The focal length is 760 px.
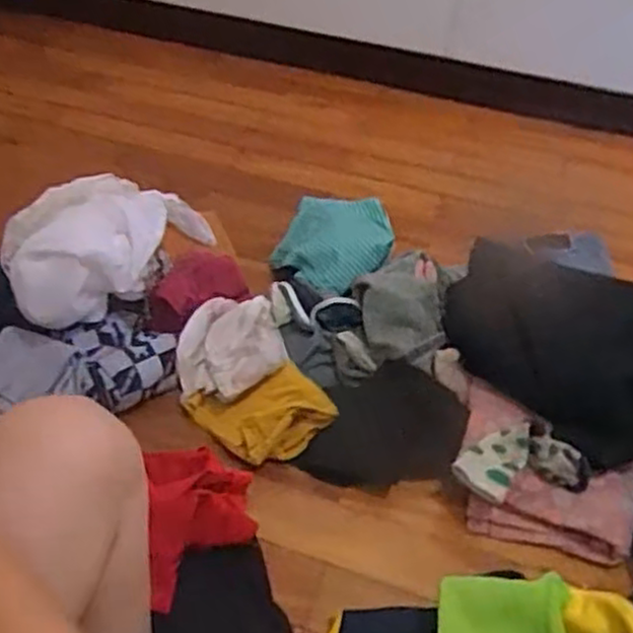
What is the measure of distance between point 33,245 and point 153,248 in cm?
17.2

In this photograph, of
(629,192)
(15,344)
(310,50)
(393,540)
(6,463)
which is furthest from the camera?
(310,50)

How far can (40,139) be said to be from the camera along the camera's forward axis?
1.575m

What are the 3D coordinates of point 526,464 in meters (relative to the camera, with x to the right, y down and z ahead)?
(0.266, 0.187, 0.976)

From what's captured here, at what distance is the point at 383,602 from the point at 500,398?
1.125 ft

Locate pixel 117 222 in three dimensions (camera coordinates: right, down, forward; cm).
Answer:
(-28.7, -13.5, 108.1)

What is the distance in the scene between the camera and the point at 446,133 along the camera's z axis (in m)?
1.744

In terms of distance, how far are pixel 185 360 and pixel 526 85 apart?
1123mm

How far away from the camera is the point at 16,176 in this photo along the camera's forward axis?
150.5 centimetres

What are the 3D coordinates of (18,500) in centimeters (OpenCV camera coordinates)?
(-19.4, 12.0, 48.0)

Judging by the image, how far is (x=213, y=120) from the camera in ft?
5.432

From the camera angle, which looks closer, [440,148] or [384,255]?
[384,255]

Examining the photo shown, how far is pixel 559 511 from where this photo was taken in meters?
0.978

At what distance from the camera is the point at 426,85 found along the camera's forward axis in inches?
70.79

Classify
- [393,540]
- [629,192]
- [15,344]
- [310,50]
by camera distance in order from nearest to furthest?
[393,540] → [15,344] → [629,192] → [310,50]

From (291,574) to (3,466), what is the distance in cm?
50.3

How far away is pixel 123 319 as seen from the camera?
112.8 cm

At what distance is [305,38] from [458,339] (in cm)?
104.1

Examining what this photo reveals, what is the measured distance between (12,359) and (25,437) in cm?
61.5

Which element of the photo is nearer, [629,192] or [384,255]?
[384,255]

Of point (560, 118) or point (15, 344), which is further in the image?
point (560, 118)

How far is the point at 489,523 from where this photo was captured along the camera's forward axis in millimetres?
977

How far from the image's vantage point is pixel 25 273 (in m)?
1.029
